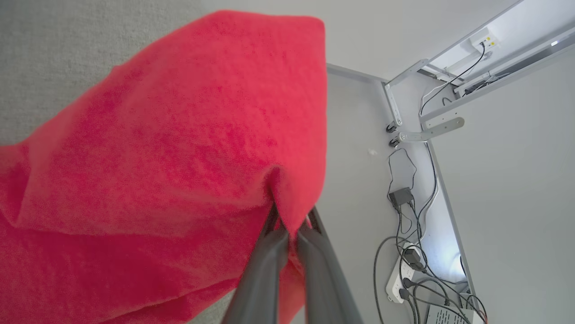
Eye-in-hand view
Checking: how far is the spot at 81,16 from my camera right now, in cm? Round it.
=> Maybe 22 cm.
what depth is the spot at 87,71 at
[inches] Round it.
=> About 8 in from the camera.
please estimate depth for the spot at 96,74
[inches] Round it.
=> Looks like 8 in.
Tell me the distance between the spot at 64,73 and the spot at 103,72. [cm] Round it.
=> I get 3 cm.
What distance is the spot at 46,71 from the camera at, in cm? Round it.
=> Roughly 18 cm from the viewpoint.
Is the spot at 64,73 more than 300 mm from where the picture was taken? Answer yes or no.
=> no
